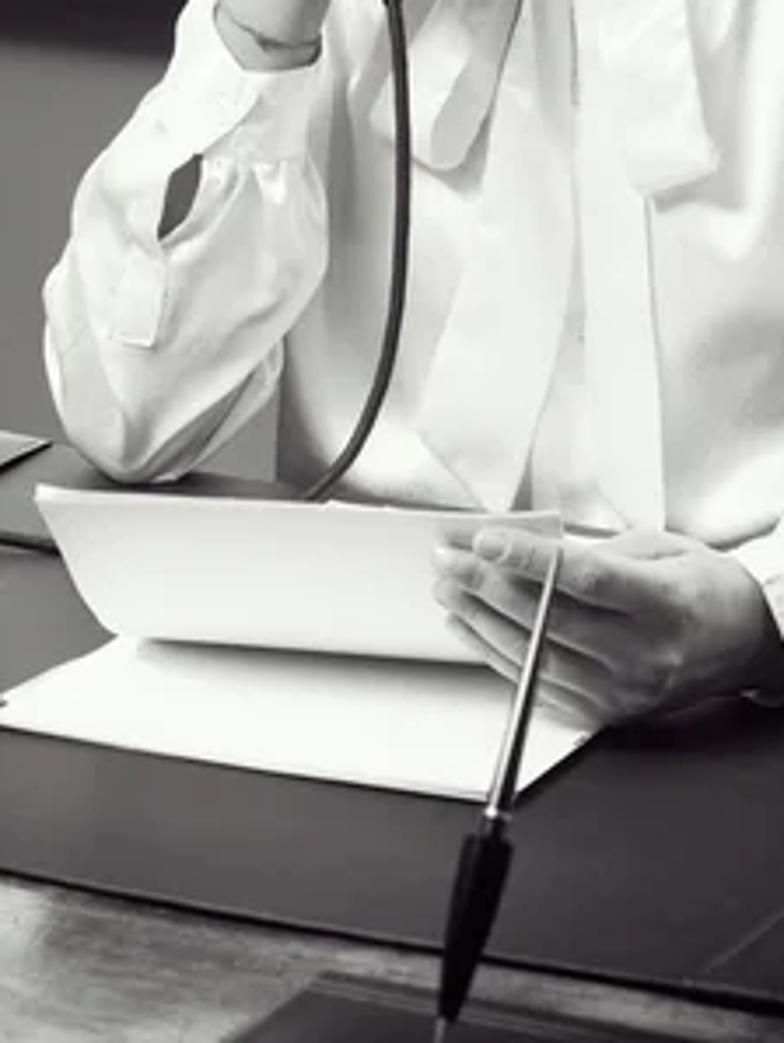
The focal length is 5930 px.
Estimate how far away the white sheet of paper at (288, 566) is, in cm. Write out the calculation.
Opposite edges: (34, 490), (490, 523)
Actual span ~ 17.8 cm
Apparent span = sqrt((490 - 34)**2 + (523 - 490)**2) = 457 px
Distance from the camera = focal length * actual span / apparent span = 5930 * 17.8 / 457 = 231.0 cm
